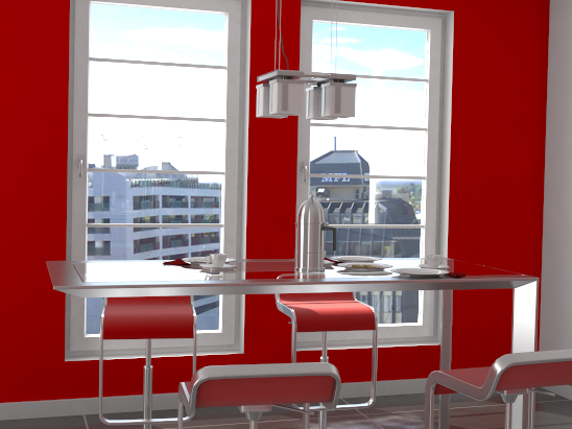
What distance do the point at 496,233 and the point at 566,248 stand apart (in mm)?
452

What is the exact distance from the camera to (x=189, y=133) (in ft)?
17.9

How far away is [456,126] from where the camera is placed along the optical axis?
227 inches

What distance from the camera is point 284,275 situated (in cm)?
330

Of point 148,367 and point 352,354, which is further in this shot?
point 352,354

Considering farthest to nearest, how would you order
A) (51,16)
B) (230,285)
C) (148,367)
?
1. (51,16)
2. (148,367)
3. (230,285)

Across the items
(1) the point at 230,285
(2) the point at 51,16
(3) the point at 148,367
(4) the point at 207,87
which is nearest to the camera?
(1) the point at 230,285

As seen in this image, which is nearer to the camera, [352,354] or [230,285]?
[230,285]

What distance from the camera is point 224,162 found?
550 cm

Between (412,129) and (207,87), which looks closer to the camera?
(207,87)

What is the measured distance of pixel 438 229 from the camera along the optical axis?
19.4ft

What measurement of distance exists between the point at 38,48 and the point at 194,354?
6.74 feet

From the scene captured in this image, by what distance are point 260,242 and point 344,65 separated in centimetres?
122

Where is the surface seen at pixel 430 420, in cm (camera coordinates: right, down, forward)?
(47, 67, 299)

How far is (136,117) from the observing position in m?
5.35

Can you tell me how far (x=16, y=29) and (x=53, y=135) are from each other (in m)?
0.59

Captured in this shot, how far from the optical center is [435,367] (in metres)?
5.81

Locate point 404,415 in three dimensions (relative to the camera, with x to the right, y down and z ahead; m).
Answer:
(0.67, 1.14, 5.23)

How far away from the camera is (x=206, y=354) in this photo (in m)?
5.42

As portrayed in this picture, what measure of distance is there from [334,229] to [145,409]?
1.34 m

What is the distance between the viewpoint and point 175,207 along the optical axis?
5443 mm

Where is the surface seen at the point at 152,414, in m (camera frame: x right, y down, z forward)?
(-0.73, 1.11, 5.23)

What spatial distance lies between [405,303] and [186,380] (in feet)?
4.81
